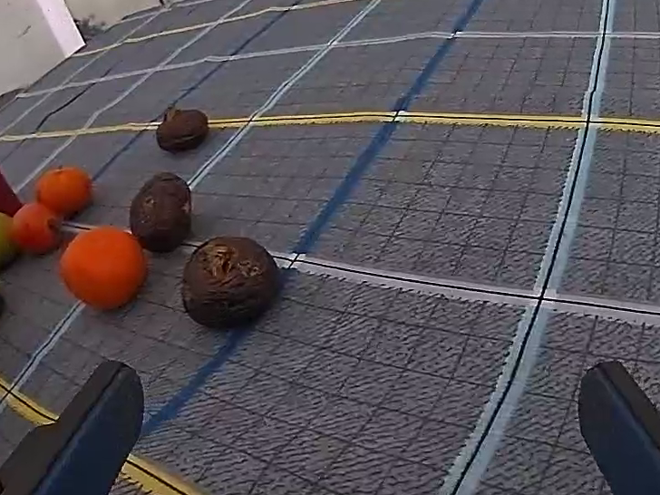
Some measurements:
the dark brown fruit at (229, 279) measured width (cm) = 4
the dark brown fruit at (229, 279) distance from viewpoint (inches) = 8
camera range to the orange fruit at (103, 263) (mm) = 230
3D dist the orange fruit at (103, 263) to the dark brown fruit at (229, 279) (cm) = 7
